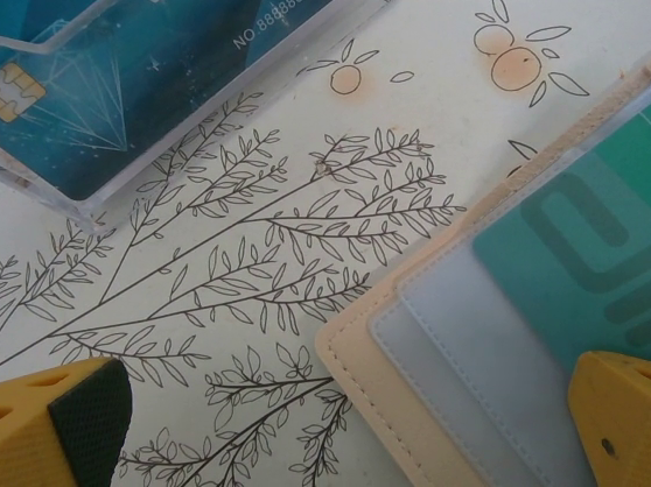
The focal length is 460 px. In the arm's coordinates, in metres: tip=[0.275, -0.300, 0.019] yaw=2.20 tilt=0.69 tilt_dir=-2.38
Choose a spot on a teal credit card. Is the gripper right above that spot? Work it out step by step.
Teal credit card: at (624, 242)
Spot straight below the gripper: (354, 371)
Offset right in the picture ≈ 0.056 m
Offset up in the picture ≈ 0.026 m
Picture right, in the arm's axes = (cos(yaw), sin(yaw)) = (cos(2.20), sin(2.20)) = (-0.589, 0.808)
Picture up, in the arm's axes = (-sin(yaw), cos(yaw)) = (-0.808, -0.589)
Move = offset right · picture right + offset up · picture up = 0.056 · (-0.589, 0.808) + 0.026 · (-0.808, -0.589) = (-0.054, 0.030) m
Goal = tip + move = (0.275, -0.300) + (-0.054, 0.030) = (0.221, -0.270) m
Length of the move = √((-0.054)² + 0.030²) = 0.062 m
Lined up (within 0.02 m)? 0.062 ≥ 0.02, so no
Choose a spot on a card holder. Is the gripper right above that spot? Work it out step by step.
Card holder: at (438, 336)
Spot straight below the gripper: (354, 371)
Offset right in the picture ≈ 0.019 m
Offset up in the picture ≈ 0.008 m
Picture right, in the arm's axes = (cos(yaw), sin(yaw)) = (cos(2.20), sin(2.20)) = (-0.589, 0.808)
Picture up, in the arm's axes = (-sin(yaw), cos(yaw)) = (-0.808, -0.589)
Move = offset right · picture right + offset up · picture up = 0.019 · (-0.589, 0.808) + 0.008 · (-0.808, -0.589) = (-0.018, 0.011) m
Goal = tip + move = (0.275, -0.300) + (-0.018, 0.011) = (0.257, -0.289) m
Length of the move = √((-0.018)² + 0.011²) = 0.021 m
Lined up (within 0.02 m)? 0.021 ≥ 0.02, so no
